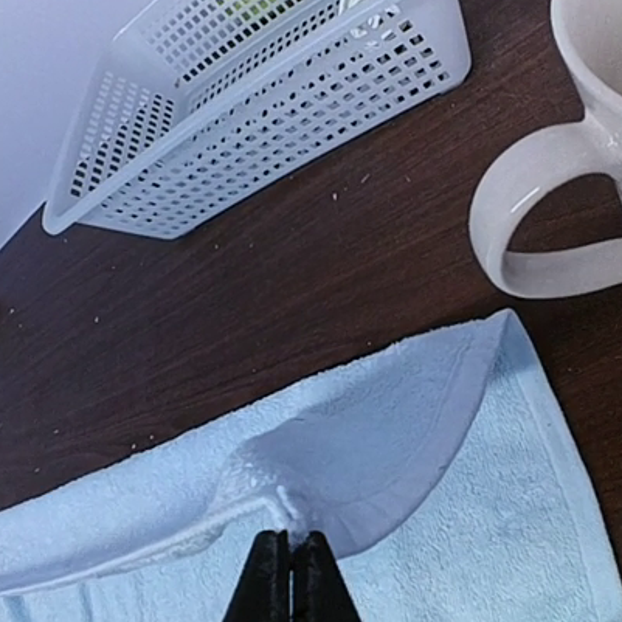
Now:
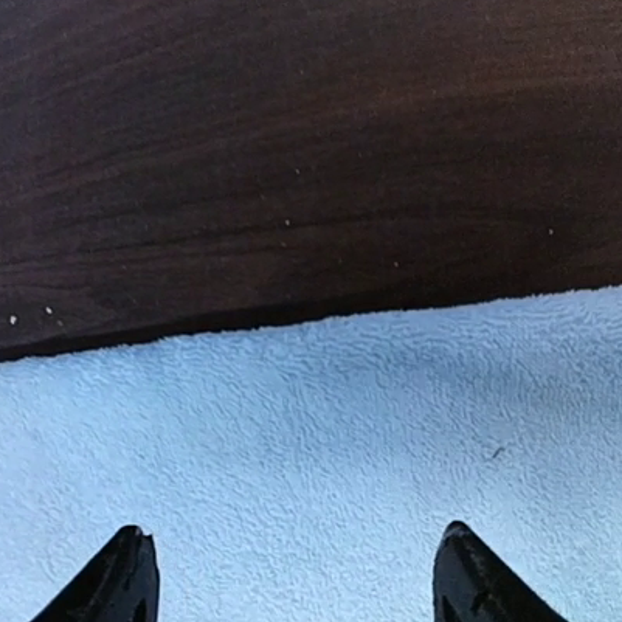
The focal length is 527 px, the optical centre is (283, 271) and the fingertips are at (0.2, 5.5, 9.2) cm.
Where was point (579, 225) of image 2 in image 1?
[382, 335]
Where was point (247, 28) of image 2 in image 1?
[238, 277]
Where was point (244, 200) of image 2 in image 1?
[237, 364]
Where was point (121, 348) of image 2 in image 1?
[174, 439]
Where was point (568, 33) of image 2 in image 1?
[378, 233]
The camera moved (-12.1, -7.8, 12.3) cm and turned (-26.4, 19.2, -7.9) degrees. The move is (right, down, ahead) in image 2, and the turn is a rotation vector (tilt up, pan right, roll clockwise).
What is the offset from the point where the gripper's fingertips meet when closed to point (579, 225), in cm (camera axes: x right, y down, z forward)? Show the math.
Same point in image 1: (382, 335)
Lens distortion: too large to triangulate
Estimated depth ≈ 13.6 cm
Right of the camera ≈ 8.6 cm
Down from the camera ≈ -1.3 cm
Offset = (right, down, depth) - fingertips = (8.6, -1.3, 13.6) - (0.2, 5.5, 9.2) = (8.4, -6.8, 4.4) cm
Between the fingers? no
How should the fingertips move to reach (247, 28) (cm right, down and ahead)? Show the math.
Same point in image 1: (238, 277)
Lens distortion: noticeable, but triangulation still works here
Without the rotation = (238, 277) rotated by (26.4, -19.2, 7.9) degrees = (46, -20)
Disparity in x = 46 - 247 = -201 px
Pixels from centre = 46 - 283 = -237 px
Depth = (focal length * move right - pixels from centre * move ahead) / disparity = (527 * (-12.1) - (-237) * 12.3) / (-201) = (-6376.7 - (-2915.1)) / (-201) = -3461.6 / (-201) = 17.2 cm
Right of the camera ≈ -1.3 cm
Down from the camera ≈ -8.6 cm
Offset = (right, down, depth) - fingertips = (-1.3, -8.6, 17.2) - (0.2, 5.5, 9.2) = (-1.5, -14.1, 8.0) cm
Between the fingers? no
